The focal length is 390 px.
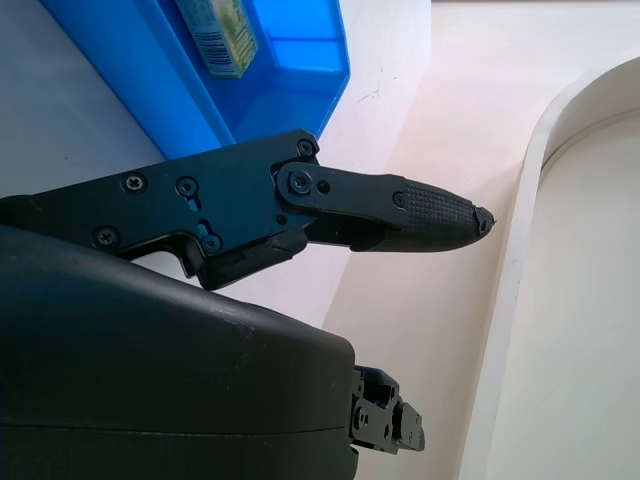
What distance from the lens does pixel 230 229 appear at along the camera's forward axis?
0.081 m

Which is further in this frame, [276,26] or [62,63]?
[276,26]

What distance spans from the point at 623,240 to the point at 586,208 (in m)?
0.049

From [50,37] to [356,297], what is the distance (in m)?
0.382

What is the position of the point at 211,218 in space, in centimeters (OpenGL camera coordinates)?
(-2.4, 0.5, -8.0)

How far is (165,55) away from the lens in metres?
0.160

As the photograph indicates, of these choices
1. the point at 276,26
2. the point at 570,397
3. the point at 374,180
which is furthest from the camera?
the point at 570,397

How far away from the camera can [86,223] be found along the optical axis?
0.071 metres

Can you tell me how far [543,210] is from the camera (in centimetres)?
45.1

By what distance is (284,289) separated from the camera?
0.387m

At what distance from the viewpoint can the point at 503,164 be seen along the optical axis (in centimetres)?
49.9

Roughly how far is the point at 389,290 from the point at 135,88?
0.356 metres

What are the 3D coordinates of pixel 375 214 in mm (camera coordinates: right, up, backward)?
(11, 6, -95)

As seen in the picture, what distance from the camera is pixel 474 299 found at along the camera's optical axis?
441 millimetres

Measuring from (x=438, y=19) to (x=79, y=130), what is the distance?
0.615 meters

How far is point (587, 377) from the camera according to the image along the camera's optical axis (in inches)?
14.78

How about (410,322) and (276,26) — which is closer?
(276,26)

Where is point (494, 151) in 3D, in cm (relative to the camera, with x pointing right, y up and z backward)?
(21.6, 11.7, -51.0)

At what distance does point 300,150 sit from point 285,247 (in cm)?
2.4

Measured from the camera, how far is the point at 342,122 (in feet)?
1.330

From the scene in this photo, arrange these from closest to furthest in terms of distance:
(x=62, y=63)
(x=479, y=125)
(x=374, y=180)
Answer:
(x=374, y=180) < (x=62, y=63) < (x=479, y=125)

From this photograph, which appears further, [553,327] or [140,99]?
[553,327]

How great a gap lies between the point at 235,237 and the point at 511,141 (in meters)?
0.515
